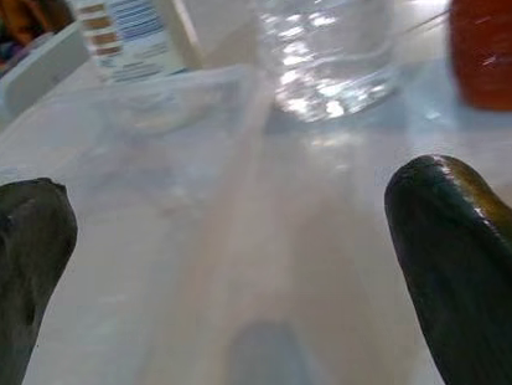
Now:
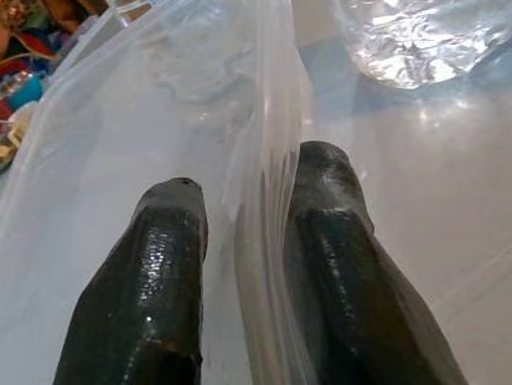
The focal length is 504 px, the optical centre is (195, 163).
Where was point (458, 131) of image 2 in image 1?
[337, 155]
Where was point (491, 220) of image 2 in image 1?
[347, 218]
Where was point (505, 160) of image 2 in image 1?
[365, 179]
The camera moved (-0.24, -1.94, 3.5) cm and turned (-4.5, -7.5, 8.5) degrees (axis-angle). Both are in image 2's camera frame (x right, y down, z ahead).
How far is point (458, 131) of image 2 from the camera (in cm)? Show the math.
Match in image 1: (337, 155)
Lens distortion: small
Corrected for the turn = (337, 155) rotated by (4.5, 7.5, -8.5) degrees = (406, 87)
Shift in x = 406 - 458 = -52 px
Pixels from centre = 406 - 195 = 211 px
Depth = (focal length · move right - pixels from centre · move ahead) / shift = (504 · (-0.24) - 211 · 3.5) / (-52) = (-120.96 - 738.5) / (-52) = -859.46 / (-52) = 16.5 cm
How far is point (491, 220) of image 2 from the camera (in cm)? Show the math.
Match in image 1: (347, 218)
Lens distortion: small
Corrected for the turn = (347, 218) rotated by (4.5, 7.5, -8.5) degrees = (425, 151)
Shift in y = 151 - 220 = -69 px
Pixels from centre = 151 - 163 = -12 px
Depth = (focal length · move down - pixels from centre · move ahead) / shift = (504 · (-1.94) - (-12) · 3.5) / (-69) = (-977.76 - (-42)) / (-69) = -935.76 / (-69) = 13.6 cm
